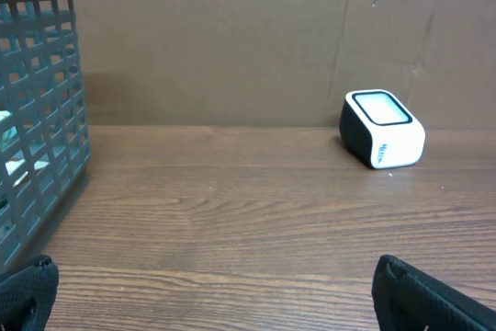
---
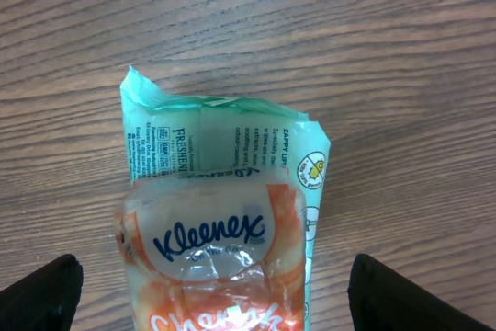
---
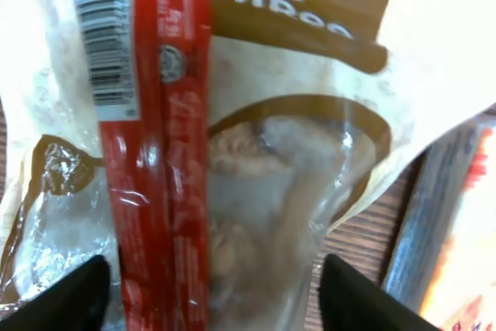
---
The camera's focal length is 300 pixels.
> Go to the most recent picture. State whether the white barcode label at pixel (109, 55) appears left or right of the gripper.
Left.
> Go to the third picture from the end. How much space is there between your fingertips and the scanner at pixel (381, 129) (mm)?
439mm.
